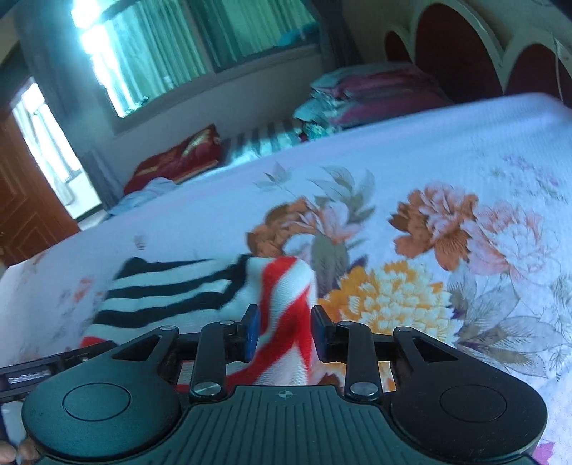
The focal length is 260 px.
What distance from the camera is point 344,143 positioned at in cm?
38.9

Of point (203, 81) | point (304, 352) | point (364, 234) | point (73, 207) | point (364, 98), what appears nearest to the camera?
point (304, 352)

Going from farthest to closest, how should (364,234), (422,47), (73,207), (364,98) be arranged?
(73,207) > (422,47) > (364,98) > (364,234)

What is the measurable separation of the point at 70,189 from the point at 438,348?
14.590 ft

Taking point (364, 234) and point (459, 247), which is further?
point (364, 234)

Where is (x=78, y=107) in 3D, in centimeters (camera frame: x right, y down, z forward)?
(-150.9, -104.6, 130.5)

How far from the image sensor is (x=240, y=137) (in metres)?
1.57

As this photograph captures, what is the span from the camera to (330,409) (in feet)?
0.17

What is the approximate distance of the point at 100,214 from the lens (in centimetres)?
279.6

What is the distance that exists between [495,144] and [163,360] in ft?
1.45

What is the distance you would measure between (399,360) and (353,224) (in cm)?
20.2

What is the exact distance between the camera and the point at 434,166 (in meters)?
0.28

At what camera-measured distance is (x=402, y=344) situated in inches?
2.98

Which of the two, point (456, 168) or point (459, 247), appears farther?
point (456, 168)

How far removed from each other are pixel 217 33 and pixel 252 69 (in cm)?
48.4

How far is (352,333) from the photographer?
87 mm

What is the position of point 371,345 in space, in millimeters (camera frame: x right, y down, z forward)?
(28, 30, 78)

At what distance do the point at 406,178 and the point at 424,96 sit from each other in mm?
672

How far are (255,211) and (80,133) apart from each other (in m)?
1.96

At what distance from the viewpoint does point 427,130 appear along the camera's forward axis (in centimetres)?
34.0

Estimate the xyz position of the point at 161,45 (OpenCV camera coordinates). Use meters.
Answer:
(-1.362, -2.279, 2.075)

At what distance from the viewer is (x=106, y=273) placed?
35.8 cm

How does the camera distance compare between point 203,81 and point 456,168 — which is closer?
point 456,168
